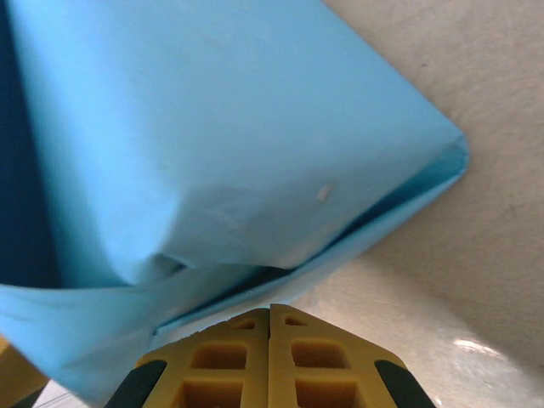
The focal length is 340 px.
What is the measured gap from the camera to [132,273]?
0.05m

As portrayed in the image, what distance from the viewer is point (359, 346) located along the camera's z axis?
0.07 metres

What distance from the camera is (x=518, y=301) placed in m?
0.07

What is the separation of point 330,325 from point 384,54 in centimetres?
6.9

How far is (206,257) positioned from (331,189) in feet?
0.08

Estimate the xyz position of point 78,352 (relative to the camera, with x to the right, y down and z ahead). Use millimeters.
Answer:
(-38, 30, 65)

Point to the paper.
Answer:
[213,127]

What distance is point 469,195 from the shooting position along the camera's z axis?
0.250ft

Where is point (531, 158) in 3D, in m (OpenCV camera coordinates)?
(0.052, -0.009, 0.066)

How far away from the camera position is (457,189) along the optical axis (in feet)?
0.26

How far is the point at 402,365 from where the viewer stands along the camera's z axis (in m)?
0.06

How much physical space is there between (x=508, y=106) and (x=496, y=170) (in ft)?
0.04

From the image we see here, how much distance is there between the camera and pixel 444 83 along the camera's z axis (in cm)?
7.5

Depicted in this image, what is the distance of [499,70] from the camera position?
67 mm

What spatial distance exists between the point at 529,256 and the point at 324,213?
45 millimetres
